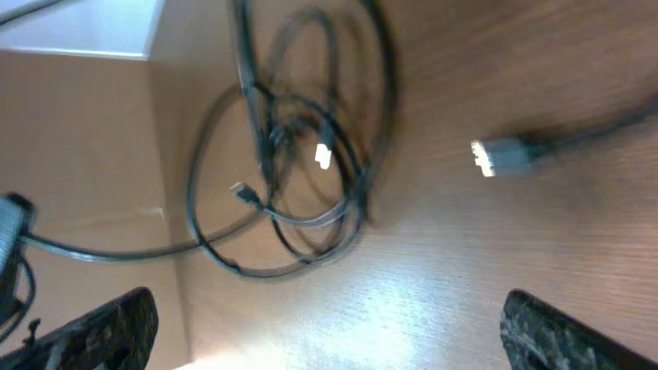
Input: How far is the spot at pixel x=410, y=234 to the spot at pixel x=235, y=235?
(A) 108 centimetres (B) 32 centimetres (C) 48 centimetres (D) 72 centimetres
Output: (B) 32 centimetres
Input: At what distance from the camera does the spot at pixel x=235, y=235 appear?
(A) 214 centimetres (B) 102 centimetres (C) 48 centimetres (D) 452 centimetres
Output: (C) 48 centimetres
Input: Find out if the spot at pixel x=174, y=313 is farther than 40 centimetres from the camera
(A) No (B) Yes
Output: (B) Yes
Input: Is it the spot at pixel x=245, y=132 or the spot at pixel x=174, y=343 that's closer to the camera?
(A) the spot at pixel x=174, y=343 (B) the spot at pixel x=245, y=132
Output: (B) the spot at pixel x=245, y=132
Input: Distance of the spot at pixel x=174, y=313 relative to the spot at pixel x=174, y=343?
(A) 8 centimetres (B) 3 centimetres (C) 2 centimetres (D) 5 centimetres
Output: (A) 8 centimetres
Input: How far back from the lens is the spot at pixel x=331, y=120?
(A) 15 centimetres (B) 50 centimetres (C) 27 centimetres
Output: (C) 27 centimetres
